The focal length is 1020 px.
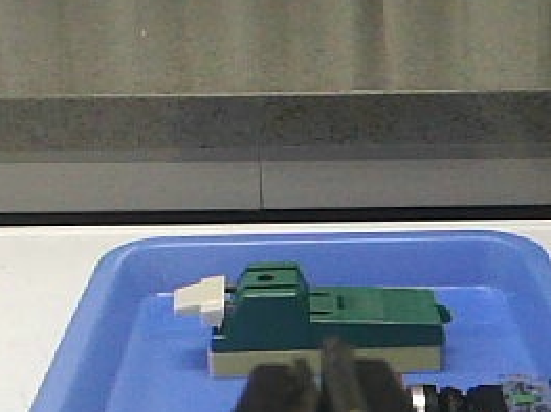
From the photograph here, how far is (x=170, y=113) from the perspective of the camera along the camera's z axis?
2.320 feet

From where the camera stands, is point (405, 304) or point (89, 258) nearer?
point (405, 304)

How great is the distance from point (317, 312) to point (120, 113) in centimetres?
25.1

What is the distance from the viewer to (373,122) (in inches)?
27.75

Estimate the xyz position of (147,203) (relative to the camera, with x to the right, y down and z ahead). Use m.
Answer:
(-0.092, -0.002, 0.742)

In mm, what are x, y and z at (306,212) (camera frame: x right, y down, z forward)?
(23, 5, 741)

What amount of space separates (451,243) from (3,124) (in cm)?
31.8

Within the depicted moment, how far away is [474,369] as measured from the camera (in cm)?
52.9

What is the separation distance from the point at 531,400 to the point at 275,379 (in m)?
0.360

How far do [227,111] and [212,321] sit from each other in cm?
22.4

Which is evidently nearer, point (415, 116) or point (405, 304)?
point (405, 304)

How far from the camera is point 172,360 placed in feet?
1.793

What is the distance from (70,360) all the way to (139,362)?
0.056 meters

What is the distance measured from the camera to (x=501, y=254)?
611 mm

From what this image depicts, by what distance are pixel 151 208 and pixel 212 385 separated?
0.800 feet

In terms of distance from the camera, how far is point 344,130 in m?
0.709

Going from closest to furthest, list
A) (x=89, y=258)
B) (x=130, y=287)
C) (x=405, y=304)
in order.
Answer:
(x=405, y=304) < (x=130, y=287) < (x=89, y=258)

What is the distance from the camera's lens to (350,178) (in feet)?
2.386

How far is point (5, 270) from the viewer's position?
670 mm

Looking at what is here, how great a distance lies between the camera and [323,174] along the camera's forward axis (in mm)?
726

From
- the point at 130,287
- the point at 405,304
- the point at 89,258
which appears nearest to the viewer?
the point at 405,304

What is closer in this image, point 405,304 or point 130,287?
point 405,304

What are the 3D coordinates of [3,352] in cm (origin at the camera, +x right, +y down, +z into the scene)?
(-14.9, 8.0, 57.1)
